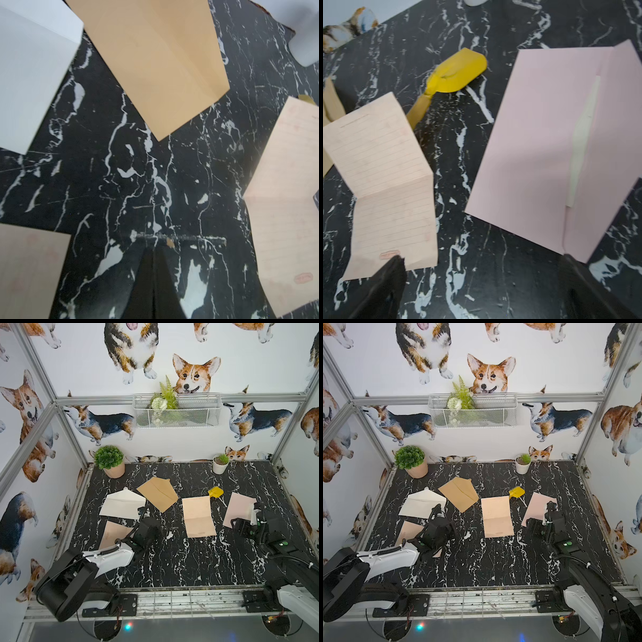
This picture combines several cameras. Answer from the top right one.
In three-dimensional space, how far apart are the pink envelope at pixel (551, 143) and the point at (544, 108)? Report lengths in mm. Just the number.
45
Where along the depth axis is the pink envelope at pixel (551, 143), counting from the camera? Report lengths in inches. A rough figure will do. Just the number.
8
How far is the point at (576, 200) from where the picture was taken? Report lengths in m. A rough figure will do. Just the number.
0.17
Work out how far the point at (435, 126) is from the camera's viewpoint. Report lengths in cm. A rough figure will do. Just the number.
27
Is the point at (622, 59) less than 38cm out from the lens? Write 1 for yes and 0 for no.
1
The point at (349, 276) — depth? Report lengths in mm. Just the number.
237
